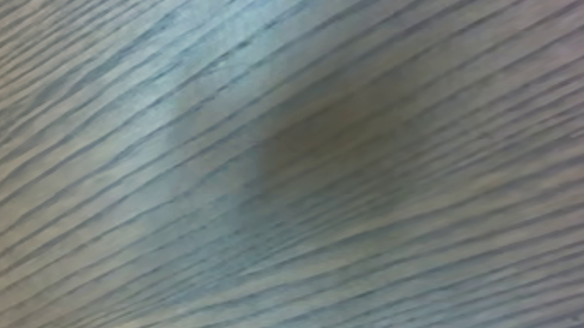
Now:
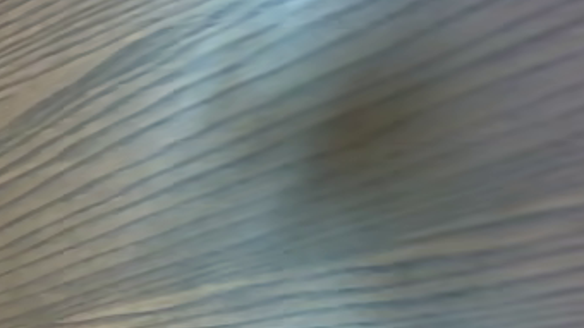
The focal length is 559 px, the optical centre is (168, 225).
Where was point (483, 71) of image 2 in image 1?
[282, 114]
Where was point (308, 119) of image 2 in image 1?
[141, 174]
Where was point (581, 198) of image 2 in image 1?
[390, 215]
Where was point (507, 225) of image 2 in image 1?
[334, 248]
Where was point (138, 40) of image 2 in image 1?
out of view
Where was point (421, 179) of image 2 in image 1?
[251, 216]
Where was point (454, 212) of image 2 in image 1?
[285, 241]
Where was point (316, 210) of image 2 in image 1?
[166, 255]
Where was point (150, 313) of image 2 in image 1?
out of view
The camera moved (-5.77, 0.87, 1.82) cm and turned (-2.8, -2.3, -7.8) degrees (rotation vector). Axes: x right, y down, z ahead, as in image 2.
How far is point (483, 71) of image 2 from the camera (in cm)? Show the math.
In image 1: (282, 114)
Lens distortion: small
Corrected for the turn = (282, 114) rotated by (2.8, 2.3, 7.8) degrees = (323, 103)
Disparity in x = 323 - 483 = -160 px
Pixels from centre = 323 - 168 = 155 px
Depth = (focal length × move right - pixels from centre × move ahead) / disparity = (559 × (-5.77) - 155 × 1.82) / (-160) = (-3225.43 - 282.1) / (-160) = -3507.53 / (-160) = 21.9 cm
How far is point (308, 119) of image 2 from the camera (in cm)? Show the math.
In image 1: (141, 174)
Lens distortion: small
Corrected for the turn = (141, 174) rotated by (2.8, 2.3, 7.8) degrees = (172, 145)
Disparity in x = 172 - 308 = -136 px
Pixels from centre = 172 - 168 = 4 px
Depth = (focal length × move right - pixels from centre × move ahead) / disparity = (559 × (-5.77) - 4 × 1.82) / (-136) = (-3225.43 - 7.28) / (-136) = -3232.71 / (-136) = 23.8 cm
